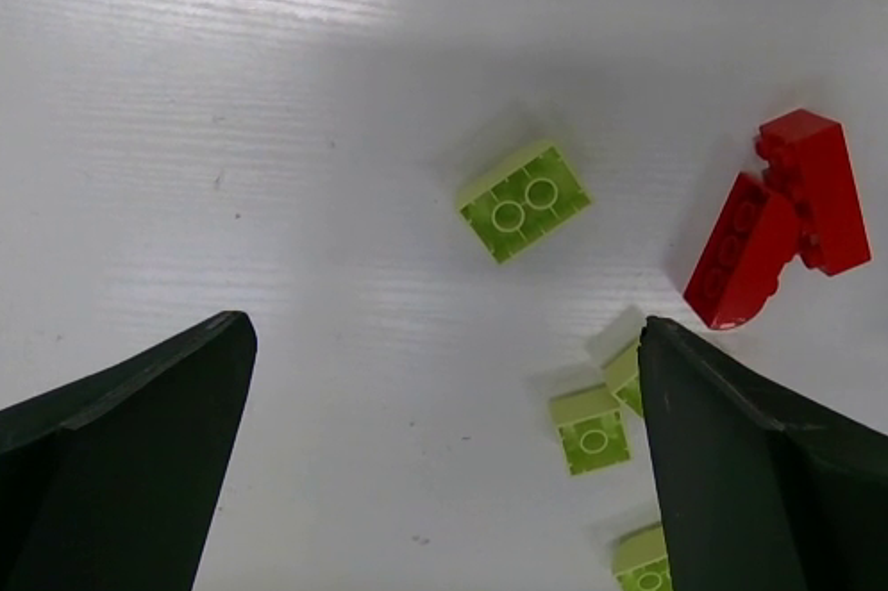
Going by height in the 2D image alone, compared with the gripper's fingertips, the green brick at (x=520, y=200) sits higher.
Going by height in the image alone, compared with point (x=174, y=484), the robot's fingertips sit higher.
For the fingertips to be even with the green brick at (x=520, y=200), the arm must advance 11.3 cm.
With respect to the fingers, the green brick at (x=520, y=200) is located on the right.
